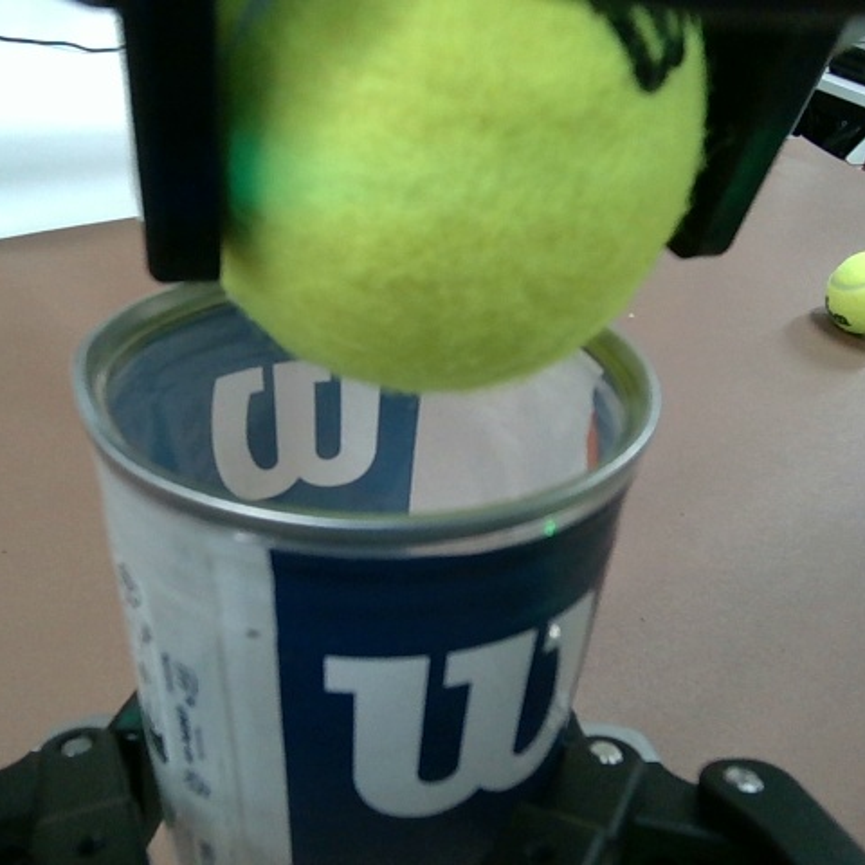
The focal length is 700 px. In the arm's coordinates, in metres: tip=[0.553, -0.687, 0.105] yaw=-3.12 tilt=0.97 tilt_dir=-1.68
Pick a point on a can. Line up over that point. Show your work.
Can: at (363, 568)
Spot straight below the gripper: (319, 863)
Offset right in the picture ~ -0.011 m (as if seen from straight overhead; perspective puts the point's pixel right of the landing spot)
Offset up in the picture ~ -0.038 m (as if seen from straight overhead; perspective puts the point's pixel above the landing spot)
Picture right, in the arm's axes = (cos(yaw), sin(yaw)) = (cos(-3.12), sin(-3.12)) = (-1.000, -0.022)
Picture up, in the arm's axes = (-sin(yaw), cos(yaw)) = (0.022, -1.000)
Move = offset right * picture right + offset up * picture up = -0.011 * (-1.000, -0.022) + (-0.038) * (0.022, -1.000) = (0.010, 0.038) m
Goal = tip + move = (0.553, -0.687) + (0.010, 0.038) = (0.563, -0.649) m
Length of the move = sqrt(0.010**2 + 0.038**2) = 0.039 m
Lined up already (within 0.02 m)? 0.039 >= 0.02, so no
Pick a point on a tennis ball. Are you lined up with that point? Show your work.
Tennis ball: at (462, 175)
Spot straight below the gripper: (319, 863)
Offset right in the picture ~ -0.006 m (as if seen from straight overhead; perspective puts the point's pixel right of the landing spot)
Offset up in the picture ~ -0.019 m (as if seen from straight overhead; perspective puts the point's pixel above the landing spot)
Picture right, in the arm's axes = (cos(yaw), sin(yaw)) = (cos(-3.12), sin(-3.12)) = (-1.000, -0.022)
Picture up, in the arm's axes = (-sin(yaw), cos(yaw)) = (0.022, -1.000)
Move = offset right * picture right + offset up * picture up = -0.006 * (-1.000, -0.022) + (-0.019) * (0.022, -1.000) = (0.006, 0.019) m
Goal = tip + move = (0.553, -0.687) + (0.006, 0.019) = (0.559, -0.668) m
Length of the move = sqrt(0.006**2 + 0.019**2) = 0.01992 m
Lined up (within 0.02 m)? 0.01992 < 0.02, so yes
